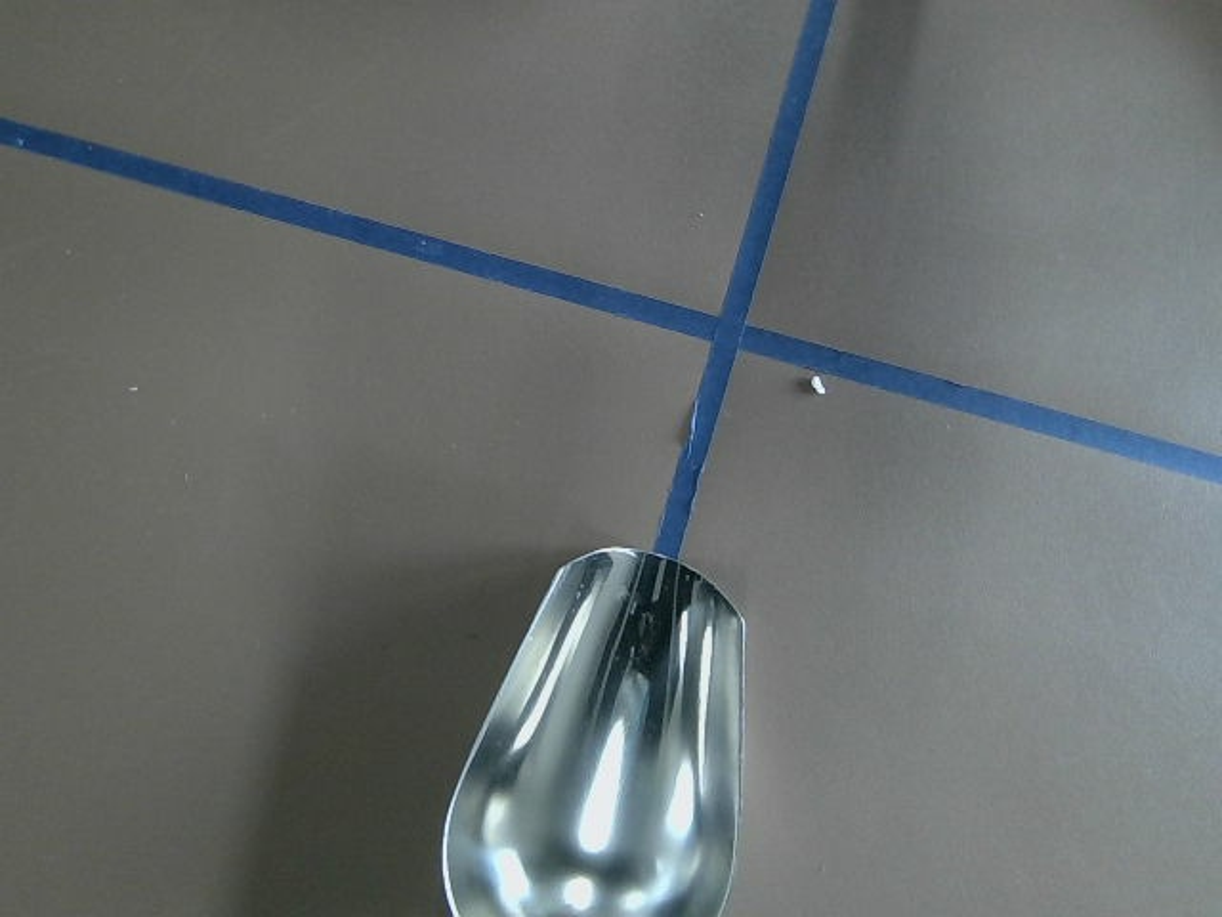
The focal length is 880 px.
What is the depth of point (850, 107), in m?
0.342
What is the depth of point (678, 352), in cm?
33.9
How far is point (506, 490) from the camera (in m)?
0.337
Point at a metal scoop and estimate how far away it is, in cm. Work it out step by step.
Pixel: (596, 797)
Edges: (482, 731), (740, 736)
Span in the image = sqrt((740 - 482)^2 + (736 - 731)^2) = 258 px
True span: about 9.2 cm
Depth = focal length * true span / span in the image = 880 * 9.2 / 258 = 31.4 cm
